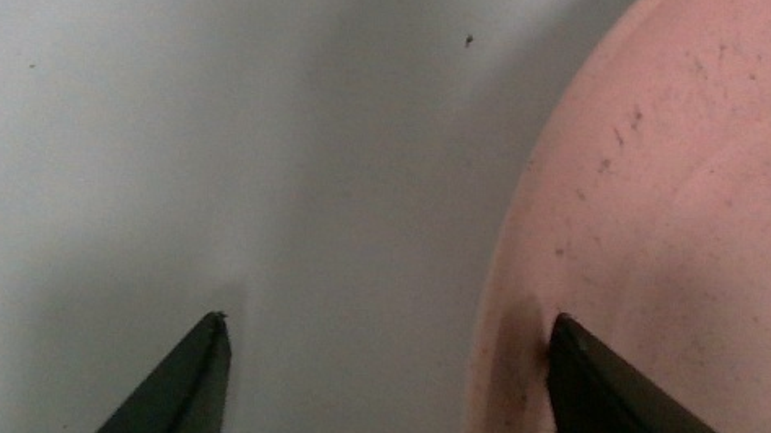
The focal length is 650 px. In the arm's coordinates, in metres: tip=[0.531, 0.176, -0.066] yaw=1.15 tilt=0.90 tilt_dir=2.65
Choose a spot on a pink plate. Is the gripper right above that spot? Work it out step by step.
Pink plate: at (672, 217)
Where the gripper would land: (368, 322)
Offset right in the picture ~ 0.054 m
Offset up in the picture ~ 0.020 m
Picture right, in the arm's axes = (cos(yaw), sin(yaw)) = (cos(1.15), sin(1.15)) = (0.408, 0.913)
Picture up, in the arm's axes = (-sin(yaw), cos(yaw)) = (-0.913, 0.408)
Move = offset right * picture right + offset up * picture up = 0.054 * (0.408, 0.913) + 0.020 * (-0.913, 0.408) = (0.004, 0.057) m
Goal = tip + move = (0.531, 0.176) + (0.004, 0.057) = (0.535, 0.233) m
Distance to move = sqrt(0.004**2 + 0.057**2) = 0.057 m
Lined up (within 0.02 m)? 0.057 >= 0.02, so no
